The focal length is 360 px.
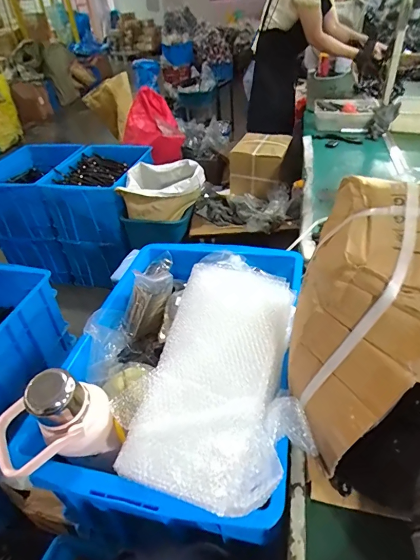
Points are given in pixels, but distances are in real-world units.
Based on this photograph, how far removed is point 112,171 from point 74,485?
182.6 centimetres

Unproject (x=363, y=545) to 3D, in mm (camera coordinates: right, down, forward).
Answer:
(172, 298, 410)

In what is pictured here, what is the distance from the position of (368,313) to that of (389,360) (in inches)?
2.05

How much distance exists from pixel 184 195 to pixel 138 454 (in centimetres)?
126.2

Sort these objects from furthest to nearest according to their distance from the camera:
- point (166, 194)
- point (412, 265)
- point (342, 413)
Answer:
point (166, 194)
point (342, 413)
point (412, 265)

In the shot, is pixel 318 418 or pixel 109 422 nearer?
pixel 318 418

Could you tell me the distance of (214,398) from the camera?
1.540 feet

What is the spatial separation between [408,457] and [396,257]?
0.260m

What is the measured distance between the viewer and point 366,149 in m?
1.360

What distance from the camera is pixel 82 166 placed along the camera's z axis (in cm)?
192.8

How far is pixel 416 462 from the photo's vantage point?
43.1 centimetres

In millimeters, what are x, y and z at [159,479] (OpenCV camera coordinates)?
(-59, 235, 429)

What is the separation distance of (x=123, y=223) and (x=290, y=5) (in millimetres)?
1515

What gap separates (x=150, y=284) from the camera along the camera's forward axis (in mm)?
730

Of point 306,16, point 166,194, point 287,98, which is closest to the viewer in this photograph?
point 166,194

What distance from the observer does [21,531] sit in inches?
39.15

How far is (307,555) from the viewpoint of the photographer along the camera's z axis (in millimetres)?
406

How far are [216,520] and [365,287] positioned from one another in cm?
30.4

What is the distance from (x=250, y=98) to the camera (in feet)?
7.331

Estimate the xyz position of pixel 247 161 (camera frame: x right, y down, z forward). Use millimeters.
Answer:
(166, -528, 1627)

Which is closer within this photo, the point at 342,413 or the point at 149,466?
the point at 342,413

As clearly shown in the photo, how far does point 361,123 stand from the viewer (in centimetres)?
150.0

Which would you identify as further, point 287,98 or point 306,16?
point 287,98
